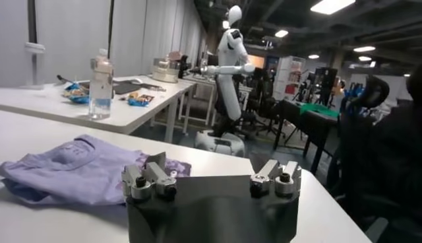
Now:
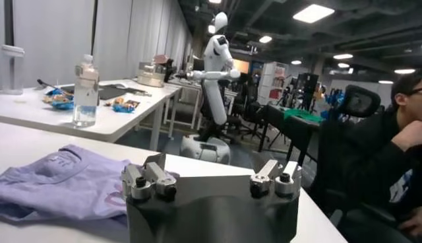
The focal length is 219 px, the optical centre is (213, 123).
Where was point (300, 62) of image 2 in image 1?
[317, 56]
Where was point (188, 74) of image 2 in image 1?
[202, 69]
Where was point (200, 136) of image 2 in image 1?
[214, 131]
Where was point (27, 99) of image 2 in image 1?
[47, 93]
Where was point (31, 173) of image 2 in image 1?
[47, 160]
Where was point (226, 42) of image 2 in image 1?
[240, 36]
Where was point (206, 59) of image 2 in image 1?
[220, 54]
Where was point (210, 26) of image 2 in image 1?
[224, 22]
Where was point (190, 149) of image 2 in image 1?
[204, 144]
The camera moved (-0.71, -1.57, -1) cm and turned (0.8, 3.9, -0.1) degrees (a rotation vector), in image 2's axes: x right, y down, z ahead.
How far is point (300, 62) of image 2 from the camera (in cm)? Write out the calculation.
Same point in image 1: (317, 56)
Lens distortion: small
Without the rotation = (317, 56) rotated by (-0.8, -3.9, 0.1) degrees = (299, 61)
Disparity in x = 299 - 300 = -1 px, too small to triangulate
Depth by eye ≈ 729.6 cm
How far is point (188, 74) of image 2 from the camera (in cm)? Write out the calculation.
Same point in image 1: (202, 69)
Lens distortion: small
Without the rotation = (202, 69) rotated by (-0.8, -3.9, 0.1) degrees = (187, 72)
Disparity in y = 72 - 74 = -2 px, too small to triangulate
Depth by eye ≈ 200.3 cm
